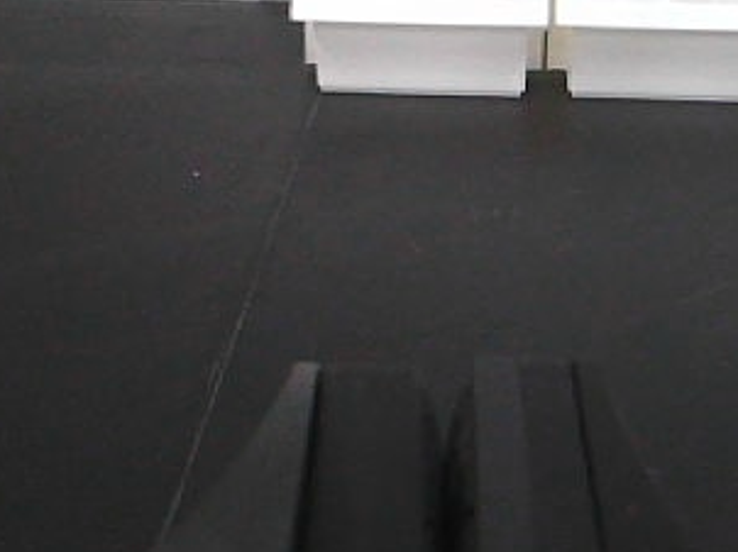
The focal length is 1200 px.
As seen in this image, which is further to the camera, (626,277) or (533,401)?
(626,277)

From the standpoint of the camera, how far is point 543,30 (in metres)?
0.716

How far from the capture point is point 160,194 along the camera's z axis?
23.74 inches

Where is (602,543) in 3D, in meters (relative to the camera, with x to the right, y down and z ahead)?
(0.017, 0.019, 0.090)

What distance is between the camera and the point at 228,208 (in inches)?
23.16

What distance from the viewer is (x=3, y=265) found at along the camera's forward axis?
0.540 metres

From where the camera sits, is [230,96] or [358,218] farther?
[230,96]

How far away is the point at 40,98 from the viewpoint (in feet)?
2.358

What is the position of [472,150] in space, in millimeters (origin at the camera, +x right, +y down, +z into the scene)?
(56, -68, 653)

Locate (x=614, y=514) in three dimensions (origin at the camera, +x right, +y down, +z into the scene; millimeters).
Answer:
(19, 18, 94)

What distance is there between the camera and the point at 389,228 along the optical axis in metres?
0.568

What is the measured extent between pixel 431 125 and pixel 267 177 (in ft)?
0.367

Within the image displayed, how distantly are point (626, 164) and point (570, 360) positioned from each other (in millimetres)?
198

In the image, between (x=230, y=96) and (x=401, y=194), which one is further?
(x=230, y=96)

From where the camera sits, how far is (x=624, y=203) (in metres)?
0.591

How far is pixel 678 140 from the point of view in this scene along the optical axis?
2.171 feet

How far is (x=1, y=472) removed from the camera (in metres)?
0.414

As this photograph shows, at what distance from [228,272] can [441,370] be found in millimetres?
118

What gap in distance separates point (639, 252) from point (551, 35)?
0.227m

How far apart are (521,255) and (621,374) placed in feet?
0.329

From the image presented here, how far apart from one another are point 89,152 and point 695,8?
1.139 feet

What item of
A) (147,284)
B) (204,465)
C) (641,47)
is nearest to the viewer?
(204,465)

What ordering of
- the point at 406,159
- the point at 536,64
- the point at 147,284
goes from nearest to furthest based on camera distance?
the point at 147,284, the point at 406,159, the point at 536,64
